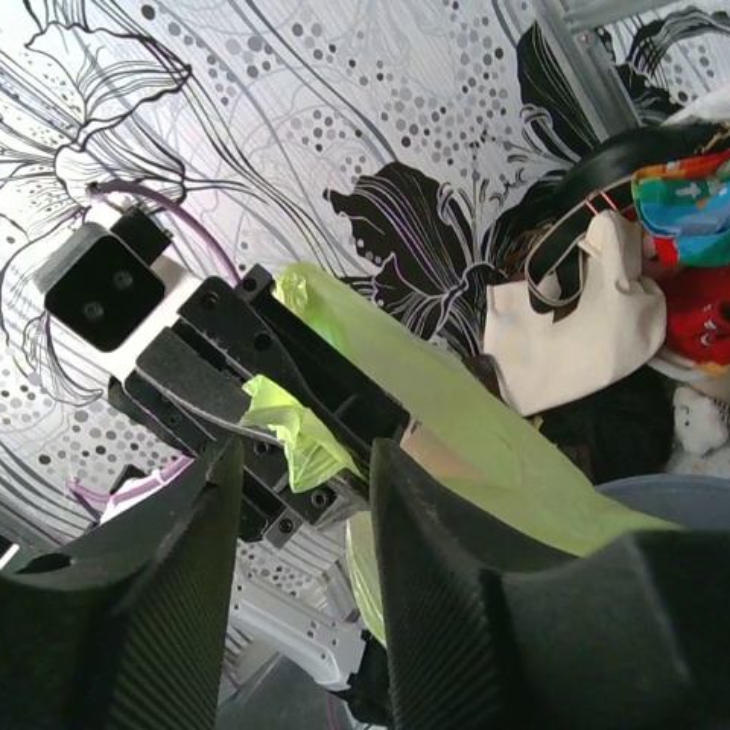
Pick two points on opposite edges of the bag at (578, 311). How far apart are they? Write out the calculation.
Actual size ~ 24.1 cm
Edge pixels: (491, 355), (645, 278)
Apparent size = sqrt((645 - 491)**2 + (355 - 278)**2) = 172 px
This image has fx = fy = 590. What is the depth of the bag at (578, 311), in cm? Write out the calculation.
Distance from the camera = focal length * actual size / apparent size = 590 * 24.1 / 172 = 82.7 cm
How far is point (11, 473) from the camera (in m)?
0.828
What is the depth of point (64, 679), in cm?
5.1
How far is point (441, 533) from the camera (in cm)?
8.4
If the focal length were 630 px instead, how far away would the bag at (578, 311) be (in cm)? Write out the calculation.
Distance from the camera = focal length * actual size / apparent size = 630 * 24.1 / 172 = 88.3 cm
